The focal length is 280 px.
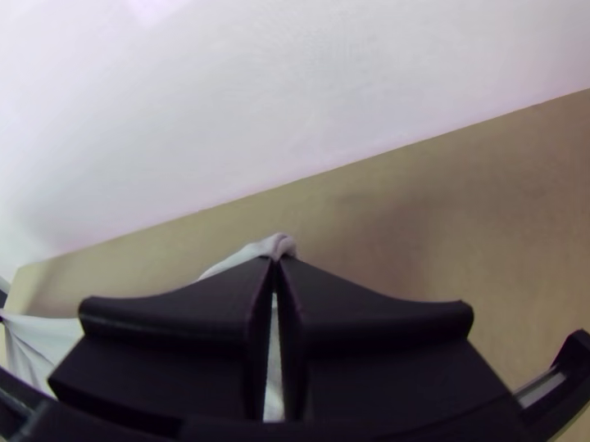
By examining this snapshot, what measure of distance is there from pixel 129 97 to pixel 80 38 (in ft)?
0.245

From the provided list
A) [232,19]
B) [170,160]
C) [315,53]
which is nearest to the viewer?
[232,19]

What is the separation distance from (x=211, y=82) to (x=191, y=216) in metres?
0.144

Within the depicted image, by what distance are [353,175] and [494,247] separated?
0.125m

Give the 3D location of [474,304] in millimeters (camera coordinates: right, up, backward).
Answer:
(101, -50, -130)

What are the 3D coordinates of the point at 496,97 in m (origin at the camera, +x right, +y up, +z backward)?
(0.184, 0.102, -0.187)

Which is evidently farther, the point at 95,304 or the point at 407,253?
the point at 407,253

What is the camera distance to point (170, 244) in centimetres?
26.7

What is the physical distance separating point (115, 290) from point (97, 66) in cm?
23.0

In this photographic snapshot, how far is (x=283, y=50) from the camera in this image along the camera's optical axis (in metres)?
0.173

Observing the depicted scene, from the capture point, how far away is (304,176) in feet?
0.845

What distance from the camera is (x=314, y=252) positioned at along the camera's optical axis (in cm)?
19.7

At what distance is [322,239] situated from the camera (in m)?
0.201

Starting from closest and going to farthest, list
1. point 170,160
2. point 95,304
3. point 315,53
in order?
point 95,304, point 315,53, point 170,160

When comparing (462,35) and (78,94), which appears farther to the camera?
(78,94)

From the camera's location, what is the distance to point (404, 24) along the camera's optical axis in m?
0.154

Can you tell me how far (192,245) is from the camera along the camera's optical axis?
25.3 cm

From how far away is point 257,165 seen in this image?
0.821 ft

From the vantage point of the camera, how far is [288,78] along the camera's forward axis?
190mm

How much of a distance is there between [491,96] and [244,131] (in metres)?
0.225

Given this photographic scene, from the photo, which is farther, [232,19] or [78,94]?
[78,94]

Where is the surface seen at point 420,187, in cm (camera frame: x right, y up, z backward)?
(9.2, 2.3, -19.0)

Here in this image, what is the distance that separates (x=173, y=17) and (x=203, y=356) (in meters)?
0.210
